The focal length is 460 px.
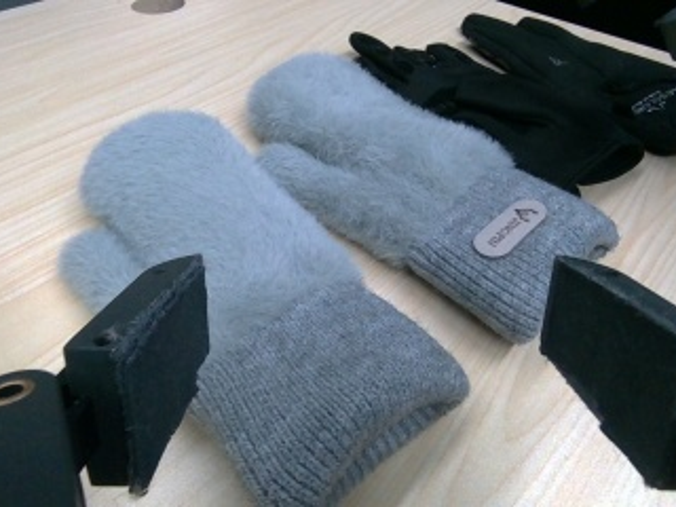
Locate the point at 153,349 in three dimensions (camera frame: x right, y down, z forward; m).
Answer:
(-0.030, 0.015, 0.073)

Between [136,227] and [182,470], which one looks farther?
[136,227]

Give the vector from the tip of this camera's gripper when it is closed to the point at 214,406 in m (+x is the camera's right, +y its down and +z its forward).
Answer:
(-0.049, 0.041, 0.032)

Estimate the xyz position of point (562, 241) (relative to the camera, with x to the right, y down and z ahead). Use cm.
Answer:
(9.1, -0.5, 18.6)

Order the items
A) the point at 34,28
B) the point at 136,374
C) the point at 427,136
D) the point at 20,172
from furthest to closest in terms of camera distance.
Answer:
the point at 34,28 > the point at 20,172 > the point at 427,136 > the point at 136,374

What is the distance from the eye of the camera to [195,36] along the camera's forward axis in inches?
15.30

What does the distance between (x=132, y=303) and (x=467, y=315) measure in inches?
6.29

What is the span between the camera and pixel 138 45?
0.38 m

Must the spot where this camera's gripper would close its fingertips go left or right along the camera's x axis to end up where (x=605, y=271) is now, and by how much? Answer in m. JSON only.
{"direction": "right", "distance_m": 0.041}

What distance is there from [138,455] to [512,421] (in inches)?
5.78

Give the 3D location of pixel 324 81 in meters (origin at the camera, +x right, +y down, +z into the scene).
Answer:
(-0.008, -0.104, 0.277)

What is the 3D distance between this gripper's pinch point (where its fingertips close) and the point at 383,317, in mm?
61

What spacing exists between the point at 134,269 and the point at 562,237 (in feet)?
0.60

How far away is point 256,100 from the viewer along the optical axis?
11.15 inches

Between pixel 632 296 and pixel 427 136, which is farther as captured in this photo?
pixel 427 136

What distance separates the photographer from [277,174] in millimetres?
245

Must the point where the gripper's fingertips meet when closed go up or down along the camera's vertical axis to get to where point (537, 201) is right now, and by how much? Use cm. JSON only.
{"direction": "up", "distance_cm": 3.0}

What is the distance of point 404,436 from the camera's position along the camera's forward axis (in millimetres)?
156

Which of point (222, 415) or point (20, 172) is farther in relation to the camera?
point (20, 172)

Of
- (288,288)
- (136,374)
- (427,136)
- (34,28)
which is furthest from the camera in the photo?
(34,28)

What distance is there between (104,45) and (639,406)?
432mm

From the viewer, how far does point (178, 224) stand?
0.20 m

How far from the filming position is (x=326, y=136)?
246 mm

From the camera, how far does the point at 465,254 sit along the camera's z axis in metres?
0.19

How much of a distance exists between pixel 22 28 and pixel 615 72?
0.49 m

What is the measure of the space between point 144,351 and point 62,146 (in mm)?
265

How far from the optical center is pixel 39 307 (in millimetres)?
202
